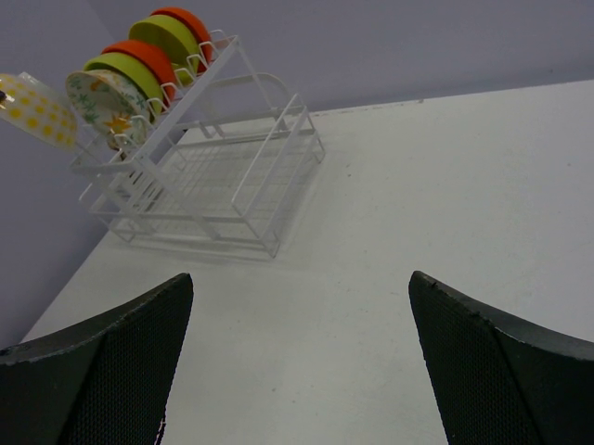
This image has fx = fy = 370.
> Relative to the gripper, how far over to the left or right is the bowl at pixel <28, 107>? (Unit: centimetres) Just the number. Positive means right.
-30.5
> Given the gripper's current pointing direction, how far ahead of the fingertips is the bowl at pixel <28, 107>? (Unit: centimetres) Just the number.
27.6
